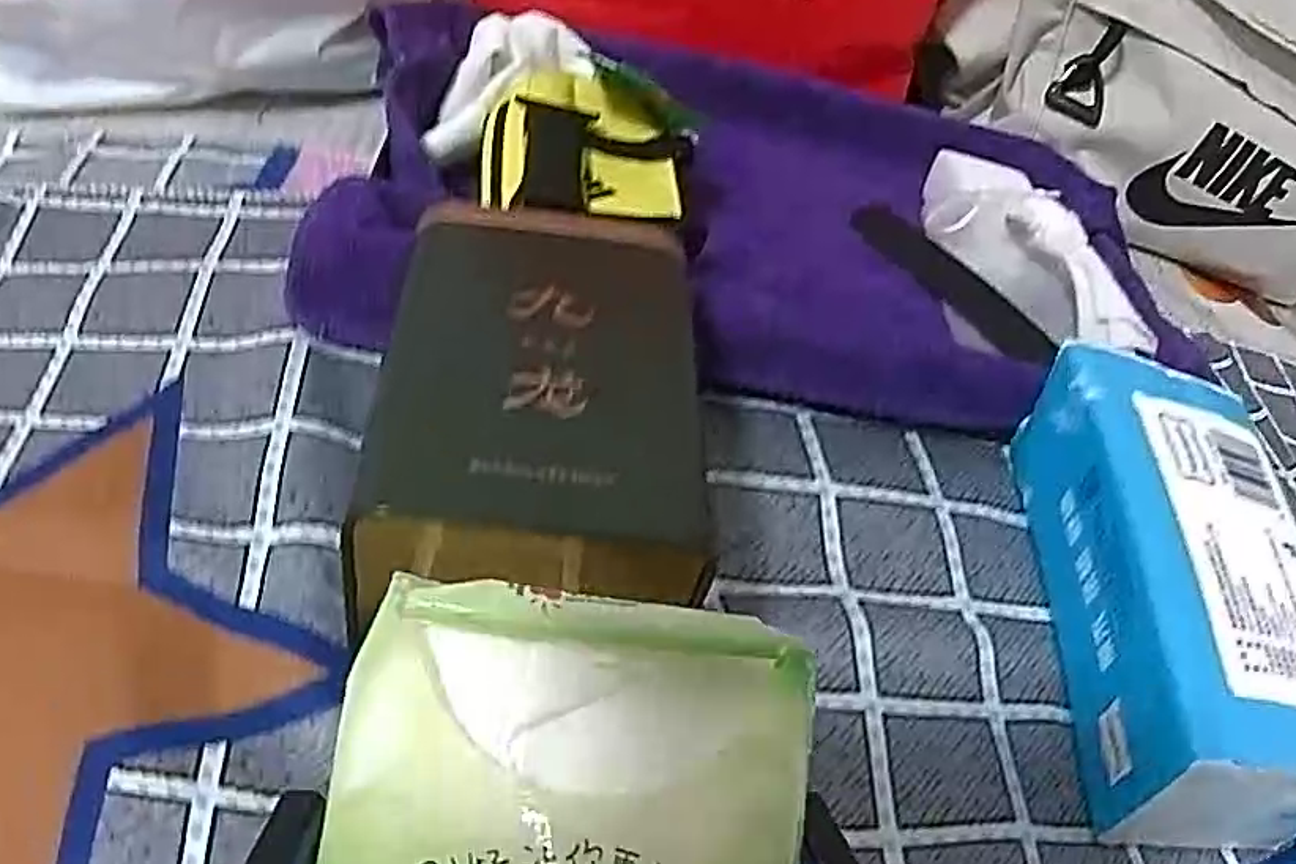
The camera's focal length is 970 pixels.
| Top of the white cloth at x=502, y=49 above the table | 0.056 metres |
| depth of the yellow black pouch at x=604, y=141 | 0.347 metres |
